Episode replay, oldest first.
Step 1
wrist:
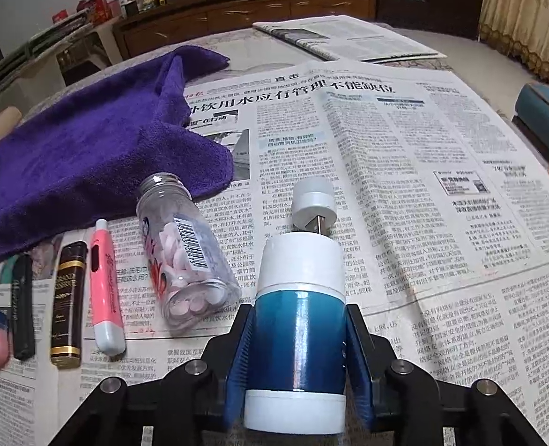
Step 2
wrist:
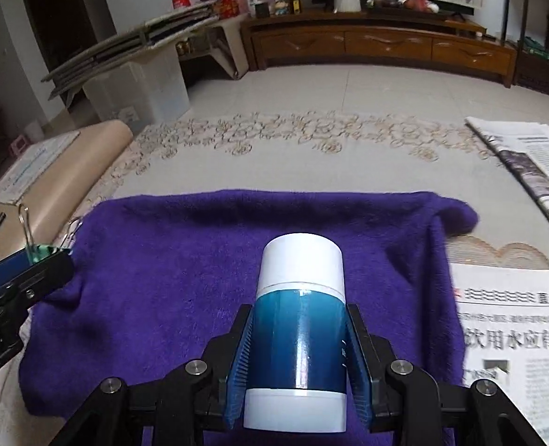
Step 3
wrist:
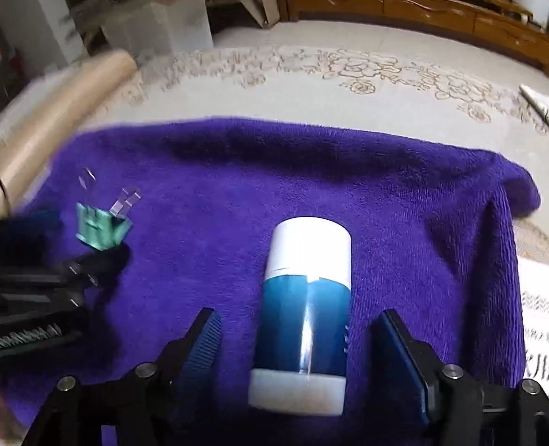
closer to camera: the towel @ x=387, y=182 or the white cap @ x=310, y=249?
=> The white cap is closest.
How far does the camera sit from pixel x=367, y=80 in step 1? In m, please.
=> Close to 0.255 meters.
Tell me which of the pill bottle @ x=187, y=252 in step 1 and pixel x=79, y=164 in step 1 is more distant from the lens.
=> The more distant is pixel x=79, y=164 in step 1.
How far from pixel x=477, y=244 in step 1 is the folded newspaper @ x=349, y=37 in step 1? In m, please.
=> It's about 0.369 meters.
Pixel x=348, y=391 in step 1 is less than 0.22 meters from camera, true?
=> Yep
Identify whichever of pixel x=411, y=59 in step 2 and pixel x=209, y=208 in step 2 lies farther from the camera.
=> Pixel x=411, y=59 in step 2, it's more distant.
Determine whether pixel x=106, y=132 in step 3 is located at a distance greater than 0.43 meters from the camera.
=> Nope
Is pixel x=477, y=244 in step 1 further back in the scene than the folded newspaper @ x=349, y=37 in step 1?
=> Nope
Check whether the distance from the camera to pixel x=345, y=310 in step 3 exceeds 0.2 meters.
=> Nope
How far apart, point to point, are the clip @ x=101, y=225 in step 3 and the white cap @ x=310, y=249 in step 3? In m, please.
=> Looks like 0.138 meters.
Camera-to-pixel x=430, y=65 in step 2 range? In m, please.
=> Maybe 1.463 meters.
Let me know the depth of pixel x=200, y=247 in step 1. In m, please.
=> Around 0.126 meters.
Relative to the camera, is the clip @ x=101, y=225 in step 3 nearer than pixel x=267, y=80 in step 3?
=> Yep
